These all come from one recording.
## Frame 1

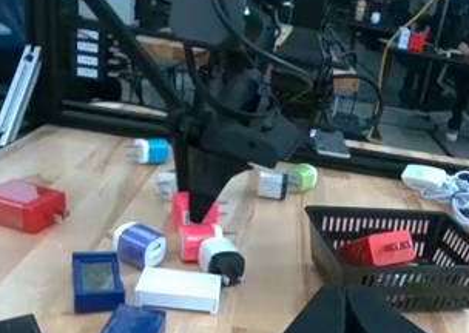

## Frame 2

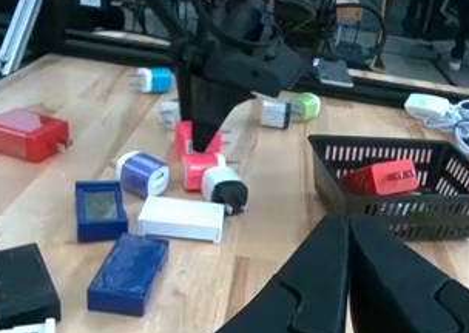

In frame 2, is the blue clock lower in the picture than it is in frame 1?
No.
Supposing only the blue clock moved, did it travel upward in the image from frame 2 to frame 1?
No.
